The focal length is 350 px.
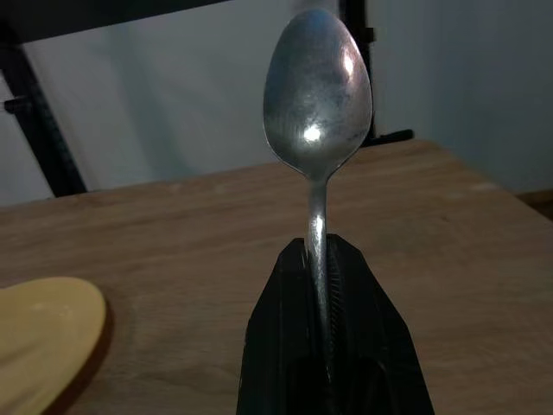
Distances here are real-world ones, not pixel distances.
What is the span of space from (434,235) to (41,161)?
96.5cm

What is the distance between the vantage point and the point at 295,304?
7.5 centimetres

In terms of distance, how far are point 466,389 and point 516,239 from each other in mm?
152

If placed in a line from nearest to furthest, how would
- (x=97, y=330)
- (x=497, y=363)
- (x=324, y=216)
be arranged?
(x=324, y=216), (x=497, y=363), (x=97, y=330)

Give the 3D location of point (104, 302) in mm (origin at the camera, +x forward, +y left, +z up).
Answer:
(302, 148, -85)

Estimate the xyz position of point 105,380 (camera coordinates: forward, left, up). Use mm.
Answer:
(237, 116, -120)

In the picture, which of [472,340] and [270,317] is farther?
[472,340]

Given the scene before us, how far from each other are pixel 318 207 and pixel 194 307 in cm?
21.0

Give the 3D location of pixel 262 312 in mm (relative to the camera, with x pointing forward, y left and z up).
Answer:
(76, 3, -23)

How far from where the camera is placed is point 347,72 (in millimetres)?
121

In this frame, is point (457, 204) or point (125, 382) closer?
point (125, 382)

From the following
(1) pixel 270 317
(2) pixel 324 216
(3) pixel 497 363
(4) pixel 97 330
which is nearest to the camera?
(1) pixel 270 317

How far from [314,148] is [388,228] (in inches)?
9.21

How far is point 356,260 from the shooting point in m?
0.090

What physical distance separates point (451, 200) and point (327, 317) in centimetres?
31.9

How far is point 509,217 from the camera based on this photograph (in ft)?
1.010

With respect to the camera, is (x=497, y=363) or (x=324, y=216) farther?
(x=497, y=363)

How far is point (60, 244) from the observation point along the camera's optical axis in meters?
0.445

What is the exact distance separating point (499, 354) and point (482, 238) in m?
0.119

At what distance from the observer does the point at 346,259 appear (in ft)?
0.294

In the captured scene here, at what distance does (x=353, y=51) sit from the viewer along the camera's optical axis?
0.125m

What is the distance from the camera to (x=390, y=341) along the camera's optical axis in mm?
67

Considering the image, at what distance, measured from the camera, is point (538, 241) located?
27.3 centimetres
